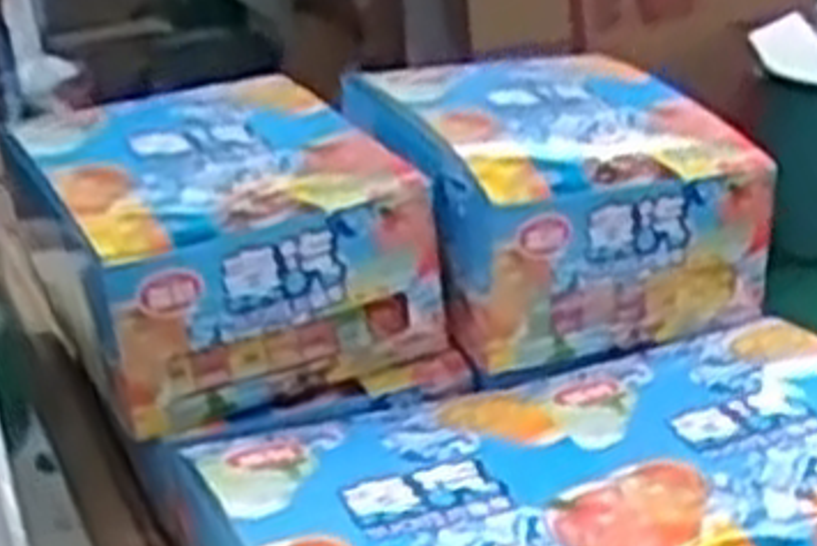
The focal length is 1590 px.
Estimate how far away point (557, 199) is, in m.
0.773
